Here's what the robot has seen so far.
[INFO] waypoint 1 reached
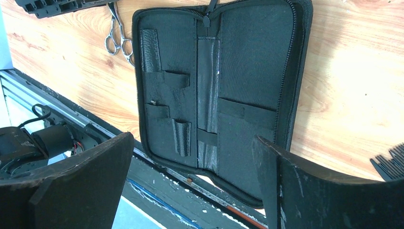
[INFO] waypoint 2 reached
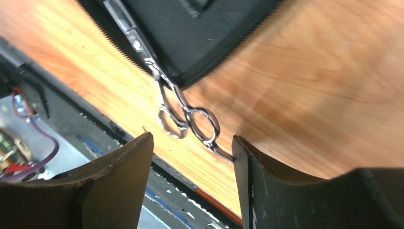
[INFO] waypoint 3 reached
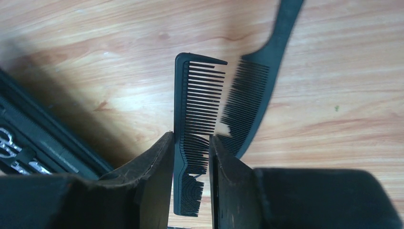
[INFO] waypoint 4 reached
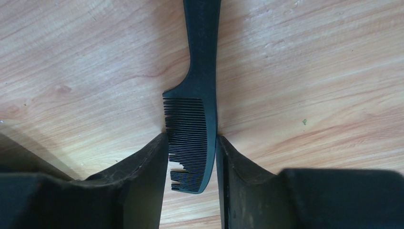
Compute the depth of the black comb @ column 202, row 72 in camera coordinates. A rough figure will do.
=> 0.11 m
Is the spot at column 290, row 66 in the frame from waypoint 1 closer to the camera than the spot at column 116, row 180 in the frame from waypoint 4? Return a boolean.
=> false
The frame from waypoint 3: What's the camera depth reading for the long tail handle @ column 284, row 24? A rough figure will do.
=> 0.15 m
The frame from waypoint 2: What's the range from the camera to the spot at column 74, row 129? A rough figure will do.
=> 0.32 m
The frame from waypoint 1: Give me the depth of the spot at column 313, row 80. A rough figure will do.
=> 0.20 m
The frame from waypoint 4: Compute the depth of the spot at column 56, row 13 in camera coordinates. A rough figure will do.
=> 0.10 m
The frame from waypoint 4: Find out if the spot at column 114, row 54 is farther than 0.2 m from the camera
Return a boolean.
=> false
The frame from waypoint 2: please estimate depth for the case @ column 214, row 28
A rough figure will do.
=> 0.11 m
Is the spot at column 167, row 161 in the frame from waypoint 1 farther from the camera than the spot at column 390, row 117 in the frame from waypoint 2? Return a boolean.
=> true
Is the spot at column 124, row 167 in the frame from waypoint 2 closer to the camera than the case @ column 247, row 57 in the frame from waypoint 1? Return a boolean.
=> true
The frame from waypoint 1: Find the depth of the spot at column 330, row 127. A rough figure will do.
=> 0.20 m
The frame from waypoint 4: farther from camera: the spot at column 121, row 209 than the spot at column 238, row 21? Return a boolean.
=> false
